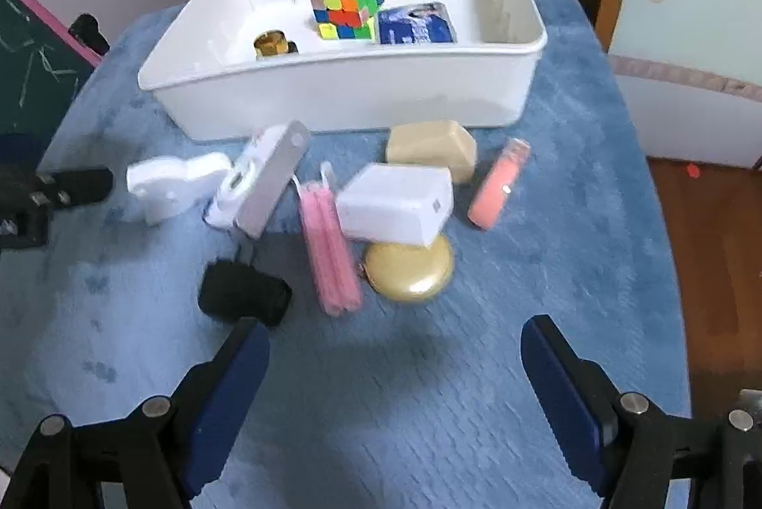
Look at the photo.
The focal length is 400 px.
### What horizontal direction, left or right, takes the white charger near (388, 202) to the white bin near (203, 72) in this picture?
Left.

### Is the white charger more than 6 inches wide? Reply YES or NO.
NO.

### The white charger won't move. To reach it, does the white bin near (203, 72) go up or down in the image?
Down.

